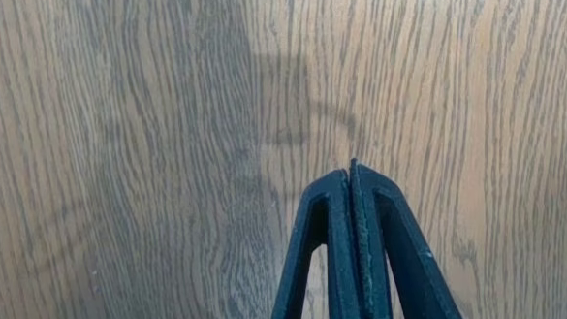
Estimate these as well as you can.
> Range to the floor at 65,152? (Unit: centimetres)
roughly 43.3 cm
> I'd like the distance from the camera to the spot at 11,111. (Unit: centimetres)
roughly 42.4 cm
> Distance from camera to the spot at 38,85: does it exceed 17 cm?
yes
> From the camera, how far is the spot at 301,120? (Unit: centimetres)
roughly 42.1 cm
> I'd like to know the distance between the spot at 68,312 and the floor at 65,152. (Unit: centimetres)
roughly 13.2 cm
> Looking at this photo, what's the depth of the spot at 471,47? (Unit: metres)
roughly 0.401 m
